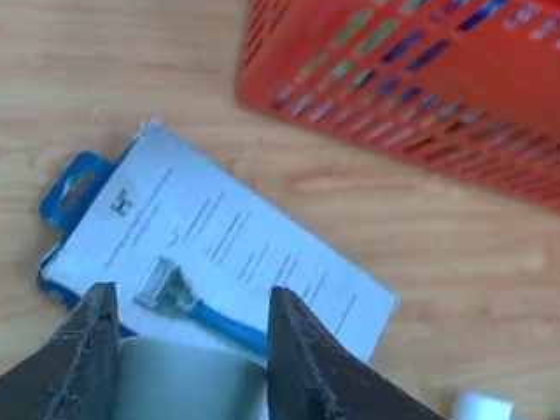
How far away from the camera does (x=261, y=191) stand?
499 millimetres

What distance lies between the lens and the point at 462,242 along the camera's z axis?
56.0 centimetres

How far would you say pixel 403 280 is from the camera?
1.730 ft

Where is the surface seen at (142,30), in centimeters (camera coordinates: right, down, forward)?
(-9.2, -11.9, 49.4)

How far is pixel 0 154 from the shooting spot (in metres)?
0.429

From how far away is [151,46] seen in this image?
494mm

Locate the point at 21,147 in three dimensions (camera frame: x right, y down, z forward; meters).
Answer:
(-0.153, -0.037, 0.436)

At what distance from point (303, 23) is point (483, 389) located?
0.940ft

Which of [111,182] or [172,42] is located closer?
[111,182]

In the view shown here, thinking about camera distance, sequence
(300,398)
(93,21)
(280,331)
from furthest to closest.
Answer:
(93,21), (280,331), (300,398)

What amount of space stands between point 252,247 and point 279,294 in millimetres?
303

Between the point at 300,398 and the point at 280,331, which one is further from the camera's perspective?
the point at 280,331

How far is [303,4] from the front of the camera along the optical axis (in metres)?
0.388

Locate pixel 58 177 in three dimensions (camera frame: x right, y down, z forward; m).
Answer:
(-0.132, -0.019, 0.440)

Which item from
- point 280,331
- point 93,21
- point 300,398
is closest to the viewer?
point 300,398

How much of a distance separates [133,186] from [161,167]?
0.070 feet

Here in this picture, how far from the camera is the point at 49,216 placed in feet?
1.366

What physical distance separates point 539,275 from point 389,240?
0.130 metres

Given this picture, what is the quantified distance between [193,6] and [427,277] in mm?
248

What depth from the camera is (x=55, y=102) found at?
17.83 inches

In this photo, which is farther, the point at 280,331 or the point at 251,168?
the point at 251,168

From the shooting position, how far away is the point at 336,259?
469mm

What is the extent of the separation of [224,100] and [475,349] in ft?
0.796
